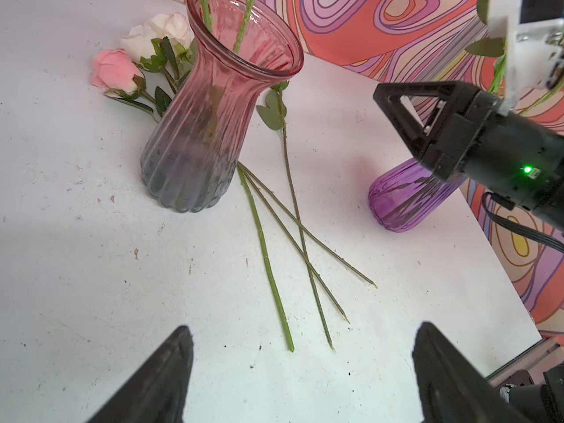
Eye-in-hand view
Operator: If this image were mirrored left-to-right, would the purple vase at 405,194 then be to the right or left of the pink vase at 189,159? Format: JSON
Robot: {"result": "left"}
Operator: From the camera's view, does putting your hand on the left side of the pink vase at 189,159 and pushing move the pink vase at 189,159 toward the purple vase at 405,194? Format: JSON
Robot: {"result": "yes"}
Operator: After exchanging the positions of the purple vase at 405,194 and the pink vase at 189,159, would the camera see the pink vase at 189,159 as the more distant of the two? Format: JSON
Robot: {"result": "yes"}
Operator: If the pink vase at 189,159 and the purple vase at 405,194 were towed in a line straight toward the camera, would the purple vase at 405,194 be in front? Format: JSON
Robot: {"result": "no"}
